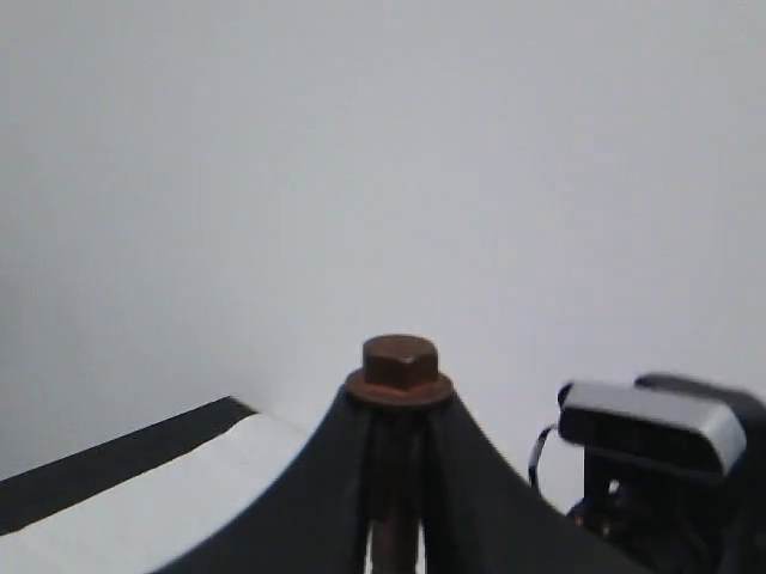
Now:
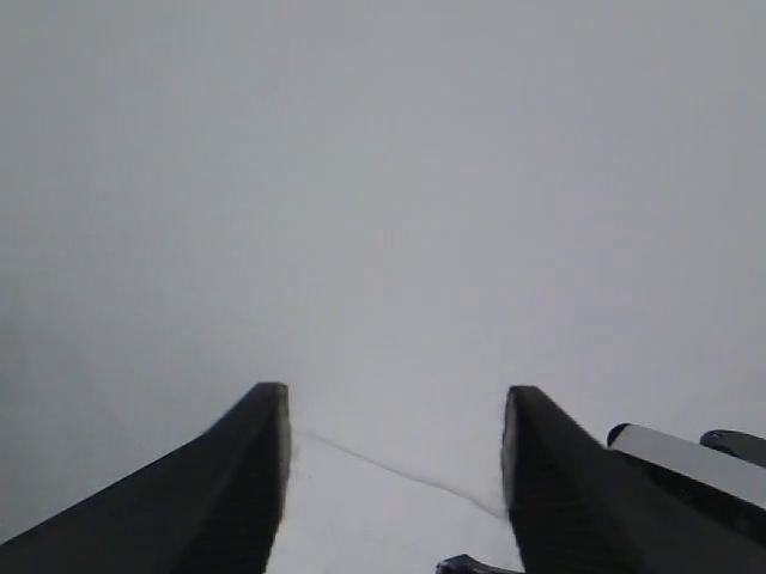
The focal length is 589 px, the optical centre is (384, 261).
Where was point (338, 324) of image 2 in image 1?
[337, 315]
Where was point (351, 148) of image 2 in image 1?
[374, 144]
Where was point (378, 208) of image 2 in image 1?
[393, 206]
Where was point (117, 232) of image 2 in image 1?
[131, 199]
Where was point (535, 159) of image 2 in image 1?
[553, 176]
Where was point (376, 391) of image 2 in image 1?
hidden
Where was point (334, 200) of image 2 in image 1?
[350, 192]
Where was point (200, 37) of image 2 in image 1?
[241, 19]
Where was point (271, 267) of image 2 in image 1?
[278, 251]
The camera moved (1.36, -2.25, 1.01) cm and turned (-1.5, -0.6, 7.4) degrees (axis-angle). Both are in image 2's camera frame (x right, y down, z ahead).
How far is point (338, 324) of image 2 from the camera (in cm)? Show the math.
In image 1: (337, 315)
Lens distortion: small
Without the rotation = (337, 315) rotated by (1.5, 0.6, -7.4) degrees = (350, 305)
Shift in y = 305 - 324 = -19 px
Pixels from centre = 305 - 261 = 44 px
Depth = (focal length × move down - pixels from centre × move ahead) / shift = (589 × (-2.25) - 44 × 1.01) / (-19) = (-1325.25 - 44.44) / (-19) = -1369.69 / (-19) = 72.1 cm
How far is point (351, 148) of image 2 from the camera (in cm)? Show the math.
In image 1: (374, 144)
Lens distortion: small
Without the rotation = (374, 144) rotated by (1.5, 0.6, -7.4) degrees = (364, 130)
Shift in y = 130 - 148 = -18 px
Pixels from centre = 130 - 261 = -131 px
Depth = (focal length × move down - pixels from centre × move ahead) / shift = (589 × (-2.25) - (-131) × 1.01) / (-18) = (-1325.25 - (-132.31)) / (-18) = -1192.94 / (-18) = 66.3 cm
